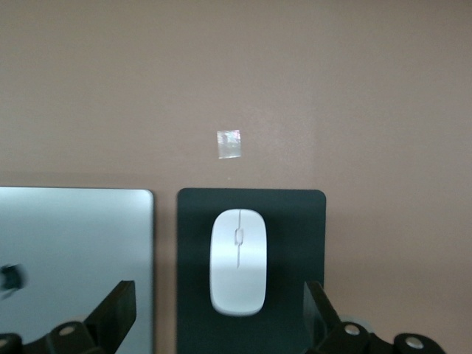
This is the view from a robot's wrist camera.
To line up with the mouse at (238, 245), the gripper must shift right.
Moving straight along its axis, the tool tip reaches the level of the mouse at (238, 245) after 13.3 centimeters.
